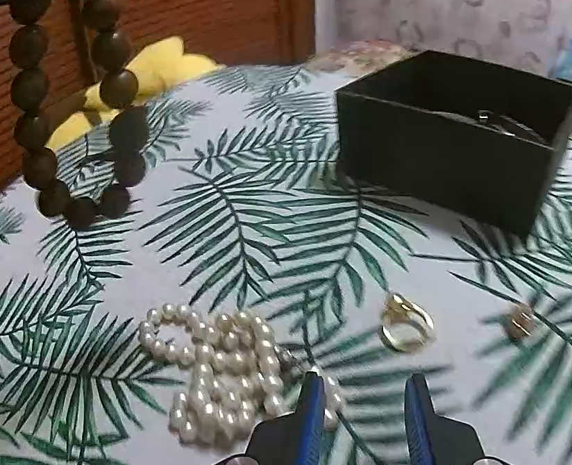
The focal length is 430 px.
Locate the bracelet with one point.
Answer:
(79, 92)

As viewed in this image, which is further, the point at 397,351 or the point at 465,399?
the point at 397,351

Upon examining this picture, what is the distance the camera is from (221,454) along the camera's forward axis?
13.9 cm

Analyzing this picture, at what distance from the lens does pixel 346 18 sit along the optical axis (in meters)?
2.215

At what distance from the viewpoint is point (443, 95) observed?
31.1 cm

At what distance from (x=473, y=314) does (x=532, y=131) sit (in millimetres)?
181

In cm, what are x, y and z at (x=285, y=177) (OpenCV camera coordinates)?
(-0.1, -3.6, 27.9)

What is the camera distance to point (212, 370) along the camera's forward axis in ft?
0.556

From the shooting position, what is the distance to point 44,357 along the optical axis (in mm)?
186

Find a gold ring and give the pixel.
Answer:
(407,326)

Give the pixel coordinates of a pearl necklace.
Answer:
(221,370)

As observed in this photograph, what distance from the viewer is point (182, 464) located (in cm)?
13.8

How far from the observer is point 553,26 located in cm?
154.6

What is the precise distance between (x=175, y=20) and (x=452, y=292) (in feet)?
3.616

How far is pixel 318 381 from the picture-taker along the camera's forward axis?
0.113 m

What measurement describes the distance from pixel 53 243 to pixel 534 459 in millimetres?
295

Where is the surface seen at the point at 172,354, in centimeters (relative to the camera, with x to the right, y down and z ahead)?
(-5.1, 5.1, 17.7)

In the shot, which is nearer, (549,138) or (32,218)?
(549,138)

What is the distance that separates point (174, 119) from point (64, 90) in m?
0.691

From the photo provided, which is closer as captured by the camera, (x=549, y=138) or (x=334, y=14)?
(x=549, y=138)
